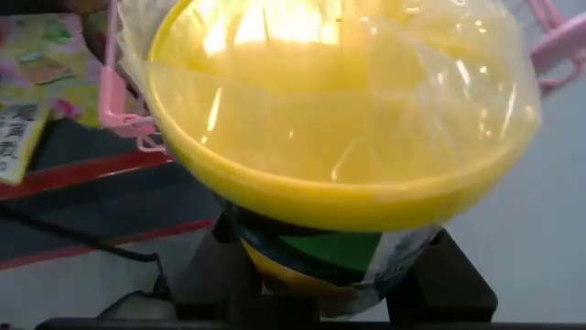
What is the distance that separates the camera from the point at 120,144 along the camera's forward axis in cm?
55.8

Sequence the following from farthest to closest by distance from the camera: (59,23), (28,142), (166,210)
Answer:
1. (166,210)
2. (28,142)
3. (59,23)

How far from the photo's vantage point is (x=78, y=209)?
0.94 metres

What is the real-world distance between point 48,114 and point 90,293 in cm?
61.2

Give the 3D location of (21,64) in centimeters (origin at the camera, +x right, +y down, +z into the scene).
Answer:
(-39.5, -15.0, 44.6)

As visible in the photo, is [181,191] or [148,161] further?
[181,191]

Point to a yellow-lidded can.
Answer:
[339,137]

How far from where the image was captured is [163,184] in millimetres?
940

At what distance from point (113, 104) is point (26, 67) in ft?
0.79

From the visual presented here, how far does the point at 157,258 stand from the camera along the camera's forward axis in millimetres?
914

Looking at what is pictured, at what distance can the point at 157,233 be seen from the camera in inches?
36.09

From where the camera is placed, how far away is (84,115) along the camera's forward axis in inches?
20.81

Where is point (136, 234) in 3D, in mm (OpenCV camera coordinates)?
(-465, 204, 916)

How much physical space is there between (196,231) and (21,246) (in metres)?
0.54

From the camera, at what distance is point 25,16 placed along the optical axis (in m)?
0.42

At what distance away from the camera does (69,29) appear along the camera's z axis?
41.1cm

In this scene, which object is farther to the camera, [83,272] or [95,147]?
[83,272]

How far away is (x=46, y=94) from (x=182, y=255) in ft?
1.87
